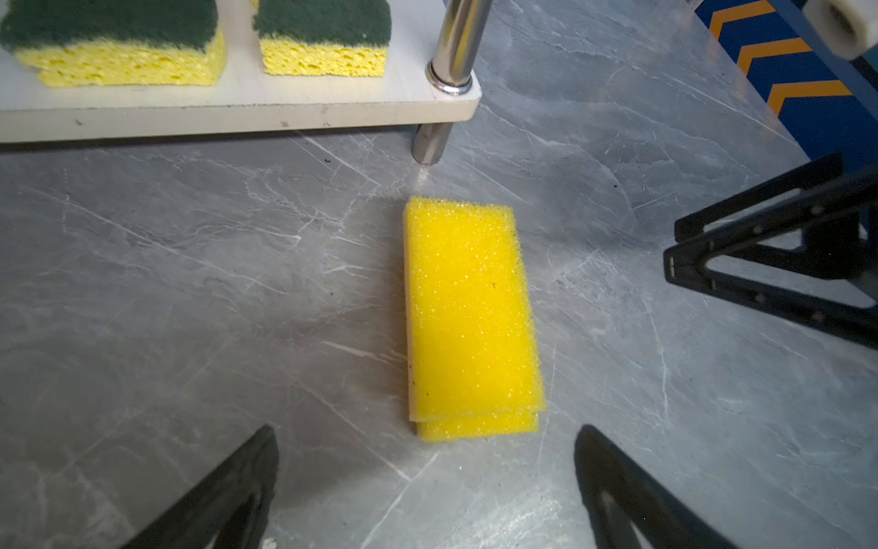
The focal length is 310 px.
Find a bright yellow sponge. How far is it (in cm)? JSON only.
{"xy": [473, 361], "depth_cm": 15.6}
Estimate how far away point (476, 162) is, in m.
0.266
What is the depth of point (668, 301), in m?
0.264
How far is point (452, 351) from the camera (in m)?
0.155
